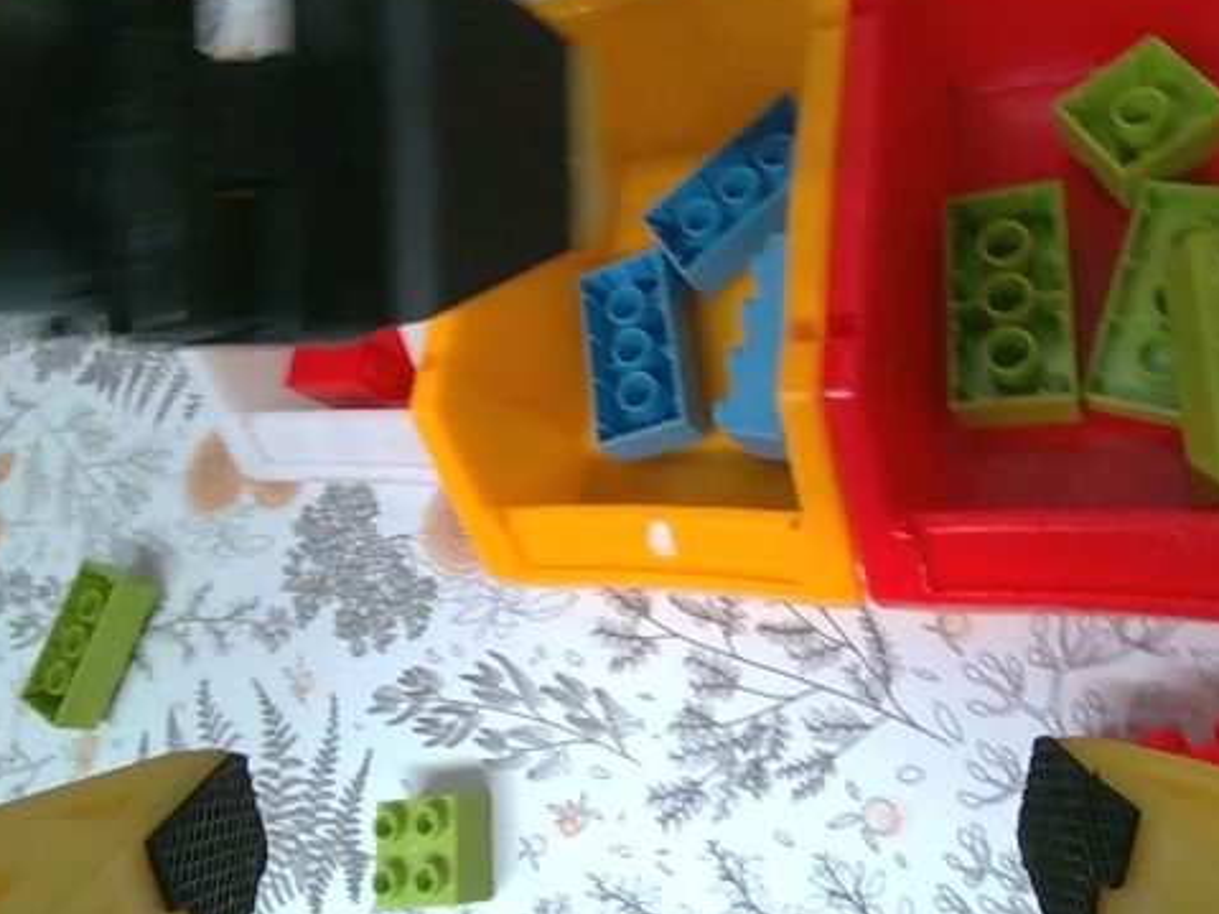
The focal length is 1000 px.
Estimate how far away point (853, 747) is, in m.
0.272
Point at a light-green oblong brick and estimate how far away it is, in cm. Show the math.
Location: (87, 645)
Edge pixels: (54, 726), (126, 571)
Span in pixels = √((126 − 54)² + (726 − 571)²) = 171 px
Physical span ≈ 6.7 cm
Depth = focal length × physical span ÷ span in pixels = 1000 × 6.7 ÷ 171 = 39.2 cm
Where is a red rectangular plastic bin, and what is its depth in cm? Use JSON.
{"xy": [1006, 31], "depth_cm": 28.6}
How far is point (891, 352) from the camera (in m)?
0.239
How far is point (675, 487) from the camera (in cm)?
32.2
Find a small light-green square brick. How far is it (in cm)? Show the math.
Location: (431, 843)
Edge pixels: (376, 856), (492, 841)
Span in pixels = √((492 − 376)² + (856 − 841)²) = 117 px
Physical span ≈ 3.7 cm
Depth = focal length × physical span ÷ span in pixels = 1000 × 3.7 ÷ 117 = 31.6 cm
